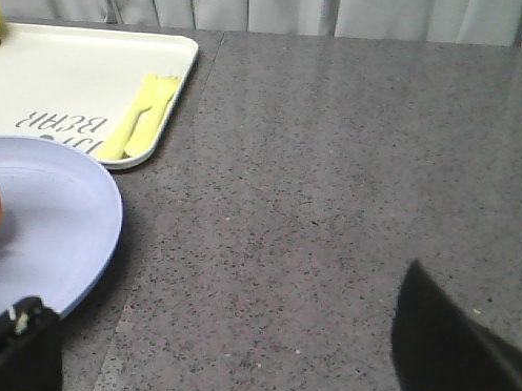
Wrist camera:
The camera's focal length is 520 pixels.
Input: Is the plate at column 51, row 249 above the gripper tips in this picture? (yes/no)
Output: Yes.
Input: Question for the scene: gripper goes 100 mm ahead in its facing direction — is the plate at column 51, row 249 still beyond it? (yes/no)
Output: Yes.
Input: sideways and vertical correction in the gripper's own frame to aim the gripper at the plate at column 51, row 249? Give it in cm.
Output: Left 12.1 cm; down 10.3 cm.
